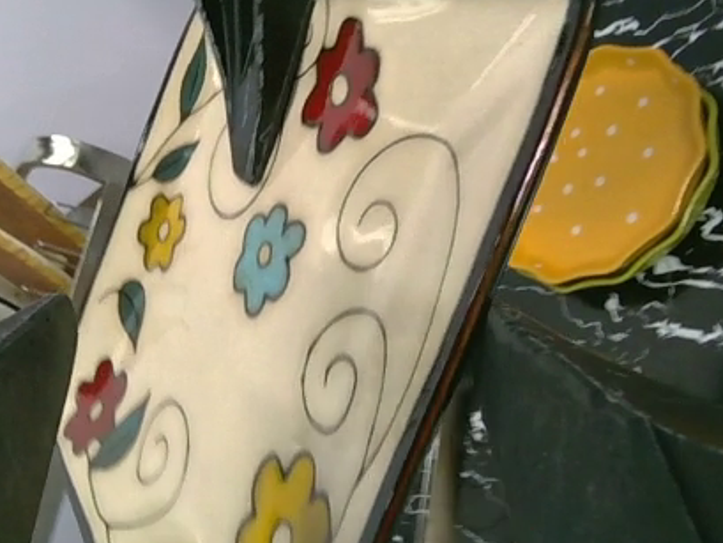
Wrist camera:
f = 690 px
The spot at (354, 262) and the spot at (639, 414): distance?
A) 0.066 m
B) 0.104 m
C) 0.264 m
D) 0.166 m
B
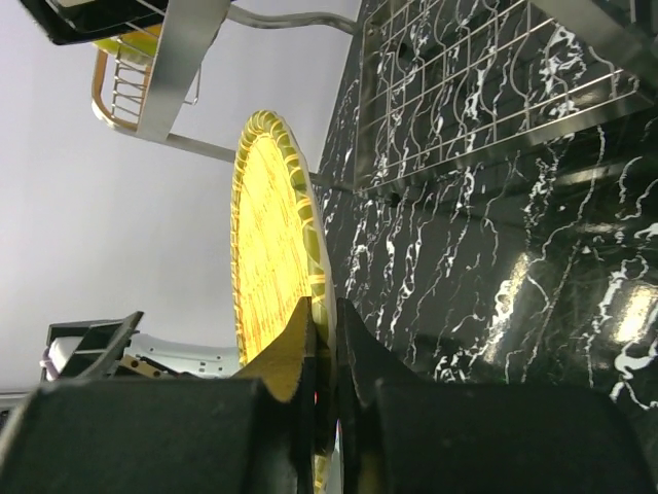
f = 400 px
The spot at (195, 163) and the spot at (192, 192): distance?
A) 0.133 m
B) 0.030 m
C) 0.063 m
C
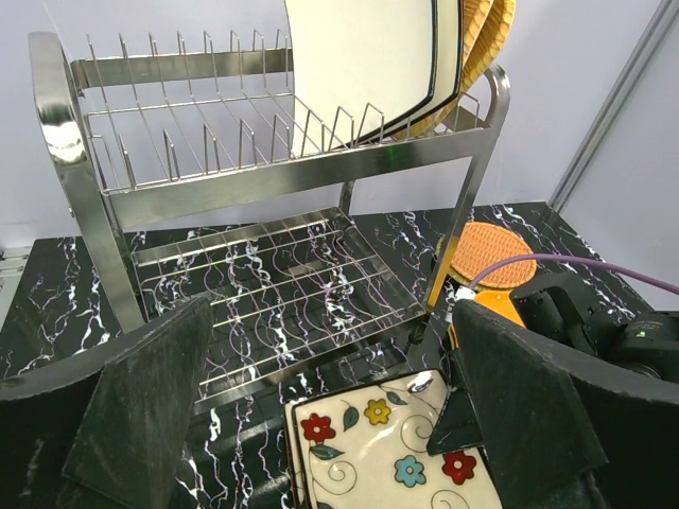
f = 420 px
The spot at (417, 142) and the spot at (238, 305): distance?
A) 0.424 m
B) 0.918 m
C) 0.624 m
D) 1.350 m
A
